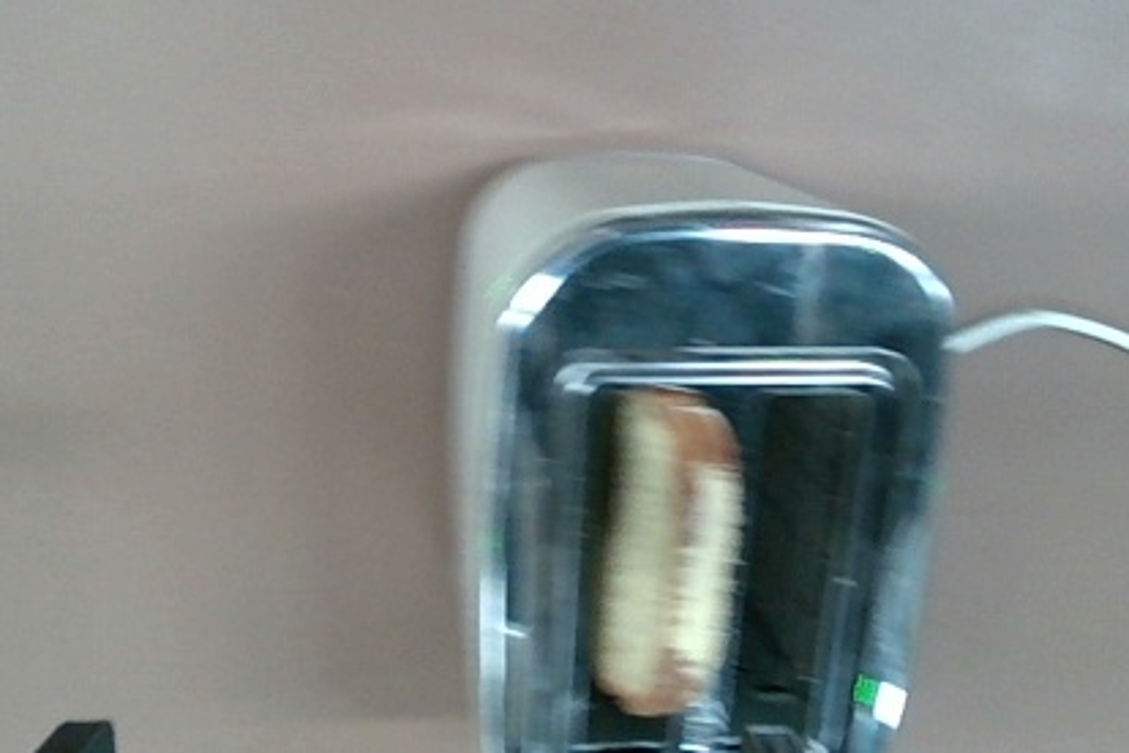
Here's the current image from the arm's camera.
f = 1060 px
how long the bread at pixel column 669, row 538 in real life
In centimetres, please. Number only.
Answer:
10.9
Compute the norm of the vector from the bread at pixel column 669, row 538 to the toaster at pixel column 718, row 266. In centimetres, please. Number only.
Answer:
8.6
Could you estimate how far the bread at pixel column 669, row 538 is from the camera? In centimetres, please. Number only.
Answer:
32.9
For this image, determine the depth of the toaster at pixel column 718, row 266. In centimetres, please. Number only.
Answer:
32.2
